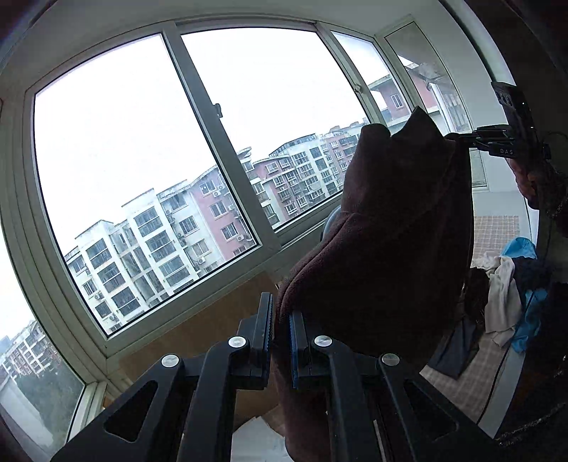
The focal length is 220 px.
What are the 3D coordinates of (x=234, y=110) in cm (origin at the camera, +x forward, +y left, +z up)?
(64.4, 15.7, 44.7)

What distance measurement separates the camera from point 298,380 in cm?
6.4

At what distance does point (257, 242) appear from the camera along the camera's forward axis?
66.9cm

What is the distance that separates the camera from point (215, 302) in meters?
0.555

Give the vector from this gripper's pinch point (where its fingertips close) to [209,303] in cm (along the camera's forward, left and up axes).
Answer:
(42.8, 19.2, -13.8)

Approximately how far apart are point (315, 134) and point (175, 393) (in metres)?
0.948

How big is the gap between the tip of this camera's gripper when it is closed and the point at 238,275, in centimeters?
50.7

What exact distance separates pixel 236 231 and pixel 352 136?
762 millimetres

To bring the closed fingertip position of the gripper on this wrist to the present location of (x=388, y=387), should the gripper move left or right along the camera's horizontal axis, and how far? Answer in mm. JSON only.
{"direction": "right", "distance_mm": 35}

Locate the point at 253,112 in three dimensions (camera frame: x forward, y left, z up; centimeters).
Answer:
(68.3, 9.7, 45.7)

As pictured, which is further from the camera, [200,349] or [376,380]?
[200,349]

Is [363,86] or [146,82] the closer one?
[146,82]

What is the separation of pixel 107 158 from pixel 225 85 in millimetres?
467

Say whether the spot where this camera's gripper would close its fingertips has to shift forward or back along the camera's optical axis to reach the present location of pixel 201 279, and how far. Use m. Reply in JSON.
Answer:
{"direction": "forward", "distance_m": 0.449}

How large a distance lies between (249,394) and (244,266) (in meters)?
0.402

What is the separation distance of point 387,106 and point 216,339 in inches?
61.66

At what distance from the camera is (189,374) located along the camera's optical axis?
6.3 centimetres

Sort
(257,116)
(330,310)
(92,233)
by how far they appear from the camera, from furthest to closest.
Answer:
1. (257,116)
2. (92,233)
3. (330,310)

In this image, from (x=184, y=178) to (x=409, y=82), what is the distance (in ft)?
5.915

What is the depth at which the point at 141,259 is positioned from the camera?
509 millimetres

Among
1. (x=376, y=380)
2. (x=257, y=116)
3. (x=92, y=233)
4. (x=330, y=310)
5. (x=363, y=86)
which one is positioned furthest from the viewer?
(x=363, y=86)

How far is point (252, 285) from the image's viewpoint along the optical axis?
1.983 ft

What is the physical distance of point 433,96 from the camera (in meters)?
1.185

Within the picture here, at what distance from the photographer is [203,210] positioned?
0.596 metres

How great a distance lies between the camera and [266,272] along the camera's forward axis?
63.0 cm

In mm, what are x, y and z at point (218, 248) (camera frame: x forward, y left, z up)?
(622, 181, -23)

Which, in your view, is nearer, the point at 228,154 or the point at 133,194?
the point at 133,194
